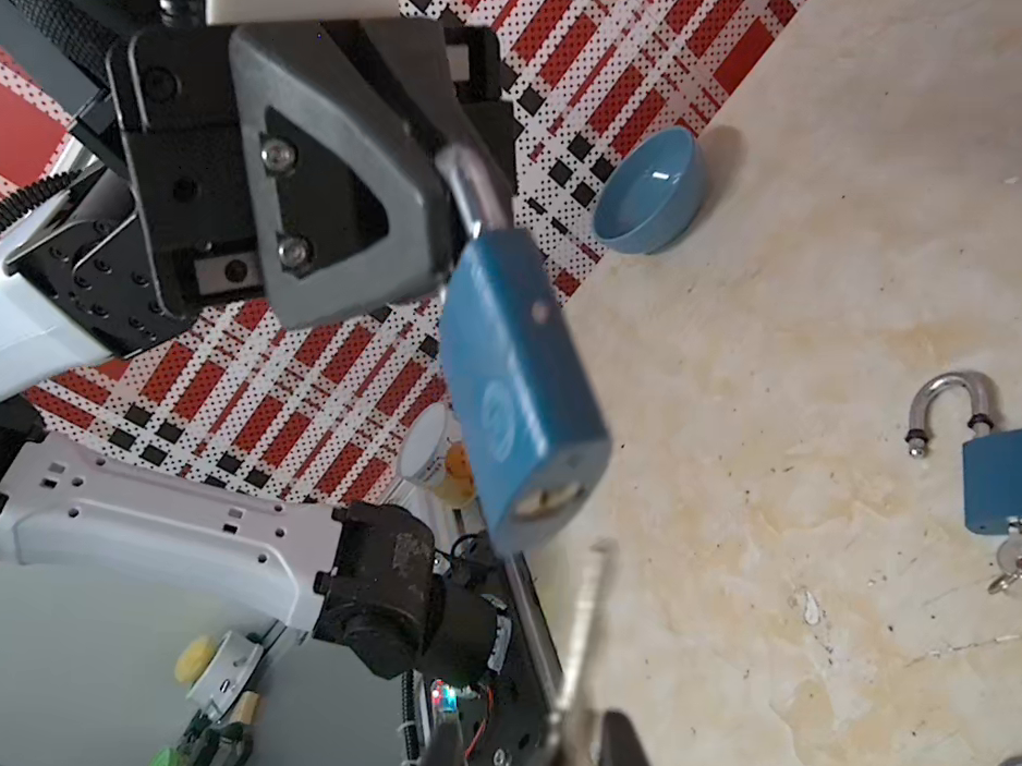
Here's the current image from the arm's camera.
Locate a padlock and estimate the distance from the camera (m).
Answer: (516, 403), 0.097 m
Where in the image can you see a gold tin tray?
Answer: I can't answer that: there isn't a gold tin tray in the photo.
